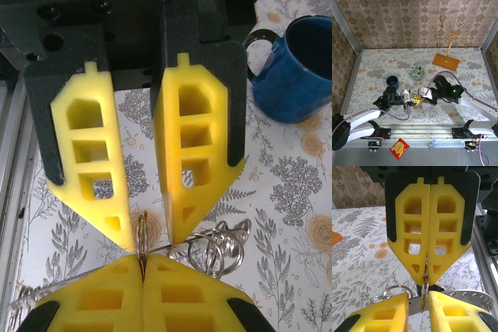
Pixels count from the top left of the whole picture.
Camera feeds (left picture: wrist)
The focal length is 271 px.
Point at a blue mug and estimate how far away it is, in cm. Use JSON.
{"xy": [303, 69], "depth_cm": 25.5}
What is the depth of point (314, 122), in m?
0.337
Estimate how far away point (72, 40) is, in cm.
8.4
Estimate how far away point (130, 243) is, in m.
0.095
